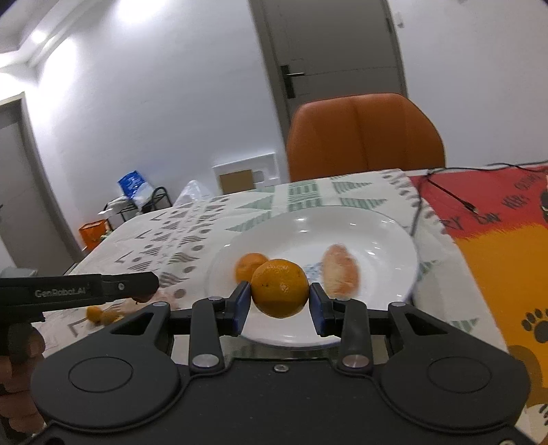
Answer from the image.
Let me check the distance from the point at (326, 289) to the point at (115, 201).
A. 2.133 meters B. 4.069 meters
A.
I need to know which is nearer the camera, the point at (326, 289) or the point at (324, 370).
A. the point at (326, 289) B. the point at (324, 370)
B.
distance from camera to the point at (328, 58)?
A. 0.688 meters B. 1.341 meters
B.
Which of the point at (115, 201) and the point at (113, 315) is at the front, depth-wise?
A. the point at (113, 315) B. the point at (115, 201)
A.
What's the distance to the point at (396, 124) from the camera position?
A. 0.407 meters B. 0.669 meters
B.
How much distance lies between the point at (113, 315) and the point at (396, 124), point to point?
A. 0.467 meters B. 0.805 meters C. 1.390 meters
B.
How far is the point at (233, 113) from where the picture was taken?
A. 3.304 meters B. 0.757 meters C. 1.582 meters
C.
